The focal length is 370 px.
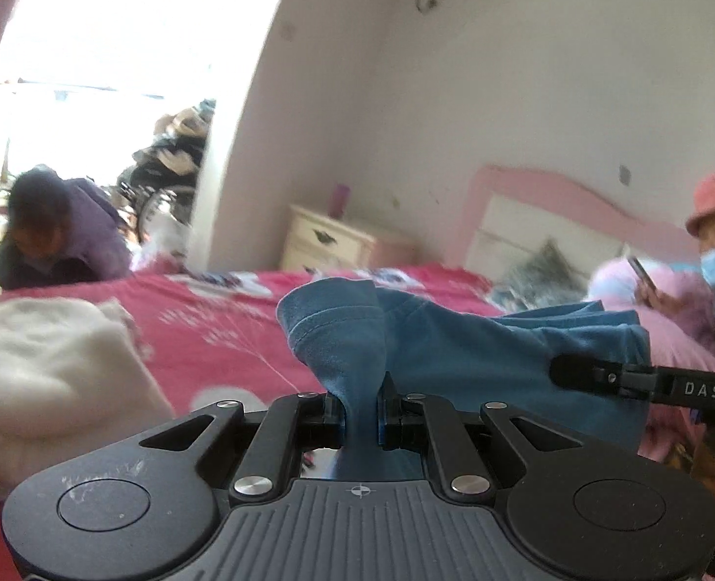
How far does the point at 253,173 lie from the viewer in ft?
5.418

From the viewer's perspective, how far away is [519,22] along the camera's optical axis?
1309 millimetres

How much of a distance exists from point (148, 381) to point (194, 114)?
6.104 feet

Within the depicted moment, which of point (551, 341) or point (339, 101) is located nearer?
point (551, 341)

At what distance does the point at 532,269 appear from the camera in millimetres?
1232

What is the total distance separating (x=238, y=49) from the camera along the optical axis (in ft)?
4.873

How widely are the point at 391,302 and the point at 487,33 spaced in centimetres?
190.4

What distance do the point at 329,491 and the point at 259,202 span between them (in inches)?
70.56

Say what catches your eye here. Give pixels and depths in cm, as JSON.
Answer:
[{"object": "cream blanket", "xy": [52, 363], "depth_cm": 23.2}, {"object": "pink headboard", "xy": [547, 191], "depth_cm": 133.5}, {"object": "blue garment", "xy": [439, 348], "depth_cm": 16.3}]

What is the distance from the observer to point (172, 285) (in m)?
0.656

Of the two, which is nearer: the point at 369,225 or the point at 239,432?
the point at 239,432

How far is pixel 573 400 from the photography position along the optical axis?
0.165 m

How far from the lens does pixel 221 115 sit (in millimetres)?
1584

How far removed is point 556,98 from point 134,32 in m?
3.006

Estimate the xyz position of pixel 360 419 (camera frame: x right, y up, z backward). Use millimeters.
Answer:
(1, -45, -123)

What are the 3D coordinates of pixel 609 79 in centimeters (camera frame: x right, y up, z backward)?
(107.9, 91.5, -111.1)

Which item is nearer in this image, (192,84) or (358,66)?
(358,66)

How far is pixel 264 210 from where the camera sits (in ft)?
5.762
